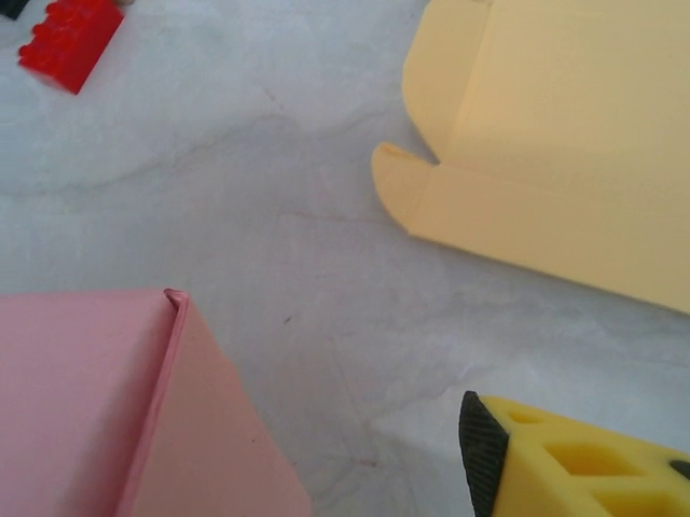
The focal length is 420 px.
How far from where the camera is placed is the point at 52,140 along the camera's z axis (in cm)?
26.5

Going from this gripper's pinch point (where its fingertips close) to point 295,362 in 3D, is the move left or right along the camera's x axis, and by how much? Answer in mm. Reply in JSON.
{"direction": "left", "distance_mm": 23}

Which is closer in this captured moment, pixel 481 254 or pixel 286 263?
pixel 481 254

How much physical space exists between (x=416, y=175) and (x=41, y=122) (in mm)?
244

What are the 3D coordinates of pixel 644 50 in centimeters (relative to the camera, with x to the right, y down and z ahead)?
(15.0, -10.3, 20.6)

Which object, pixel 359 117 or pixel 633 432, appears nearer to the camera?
pixel 633 432

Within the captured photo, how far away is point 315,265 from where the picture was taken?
21.3 centimetres

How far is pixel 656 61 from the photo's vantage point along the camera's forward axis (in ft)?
0.669

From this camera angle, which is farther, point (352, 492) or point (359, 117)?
point (359, 117)

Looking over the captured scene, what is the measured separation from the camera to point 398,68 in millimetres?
232

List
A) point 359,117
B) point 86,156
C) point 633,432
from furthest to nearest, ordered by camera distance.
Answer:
point 86,156 > point 359,117 > point 633,432

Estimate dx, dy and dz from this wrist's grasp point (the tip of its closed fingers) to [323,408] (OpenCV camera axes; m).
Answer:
(-0.009, 0.034, 0.102)

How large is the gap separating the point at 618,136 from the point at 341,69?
5.73 inches

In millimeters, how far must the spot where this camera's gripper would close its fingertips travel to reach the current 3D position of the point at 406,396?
104

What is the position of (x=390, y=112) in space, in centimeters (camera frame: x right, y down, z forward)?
(2.7, -7.9, 22.6)

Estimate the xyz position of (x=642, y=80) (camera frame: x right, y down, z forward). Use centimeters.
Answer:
(14.6, -8.7, 20.3)

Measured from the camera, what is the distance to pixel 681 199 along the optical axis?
186 millimetres

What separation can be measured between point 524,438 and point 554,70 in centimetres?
20.6

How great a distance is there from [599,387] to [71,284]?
10.63 inches

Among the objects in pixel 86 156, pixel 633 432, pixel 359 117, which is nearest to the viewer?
pixel 633 432

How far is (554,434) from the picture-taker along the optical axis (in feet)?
0.233

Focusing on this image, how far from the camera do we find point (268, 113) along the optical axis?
240 mm

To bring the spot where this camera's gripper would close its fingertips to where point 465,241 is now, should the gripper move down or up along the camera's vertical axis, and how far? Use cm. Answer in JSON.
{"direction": "up", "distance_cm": 4.4}

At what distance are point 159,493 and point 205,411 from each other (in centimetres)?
2.0

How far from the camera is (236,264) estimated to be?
8.69 inches

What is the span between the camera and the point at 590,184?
0.195 metres

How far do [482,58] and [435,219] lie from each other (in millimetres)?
94
